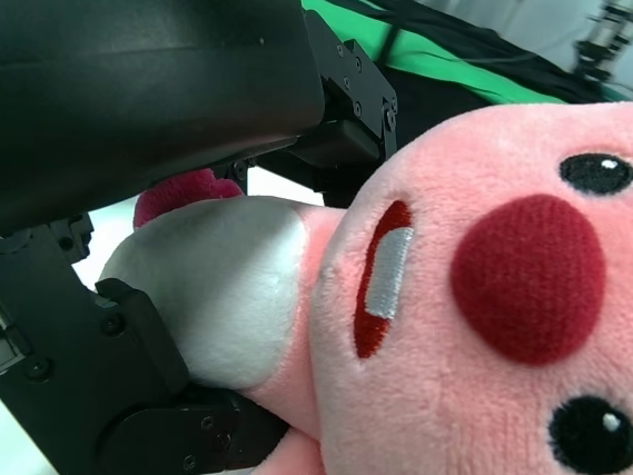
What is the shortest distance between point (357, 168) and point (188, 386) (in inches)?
3.08

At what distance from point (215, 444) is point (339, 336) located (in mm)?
40

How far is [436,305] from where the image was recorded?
2.85 inches

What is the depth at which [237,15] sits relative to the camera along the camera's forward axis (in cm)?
7.1

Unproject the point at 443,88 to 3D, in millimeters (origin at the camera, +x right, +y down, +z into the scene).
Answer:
(197, -232, 678)

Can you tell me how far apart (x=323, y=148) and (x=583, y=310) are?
0.265 ft

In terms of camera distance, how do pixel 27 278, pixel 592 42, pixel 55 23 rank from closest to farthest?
1. pixel 55 23
2. pixel 27 278
3. pixel 592 42

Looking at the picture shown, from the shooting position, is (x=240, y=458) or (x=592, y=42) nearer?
(x=240, y=458)

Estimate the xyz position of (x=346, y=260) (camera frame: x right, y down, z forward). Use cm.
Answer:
(0.6, 0.5, 8.5)

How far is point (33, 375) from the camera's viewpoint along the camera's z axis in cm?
7.9

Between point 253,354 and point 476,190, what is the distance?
0.056 metres

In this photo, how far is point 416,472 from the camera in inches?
2.74

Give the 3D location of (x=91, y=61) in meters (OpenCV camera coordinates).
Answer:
(-0.028, -0.022, 0.056)

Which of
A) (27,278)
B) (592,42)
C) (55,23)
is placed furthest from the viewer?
(592,42)

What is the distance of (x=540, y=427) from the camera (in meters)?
0.063

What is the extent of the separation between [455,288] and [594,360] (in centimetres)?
2.2

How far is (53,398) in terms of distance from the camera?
0.081 m

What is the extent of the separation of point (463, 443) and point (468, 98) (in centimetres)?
69.9

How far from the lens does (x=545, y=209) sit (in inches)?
2.71

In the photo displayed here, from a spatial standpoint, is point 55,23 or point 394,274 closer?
point 55,23

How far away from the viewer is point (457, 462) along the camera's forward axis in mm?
66

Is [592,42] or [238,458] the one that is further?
[592,42]

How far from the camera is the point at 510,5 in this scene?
1514 mm
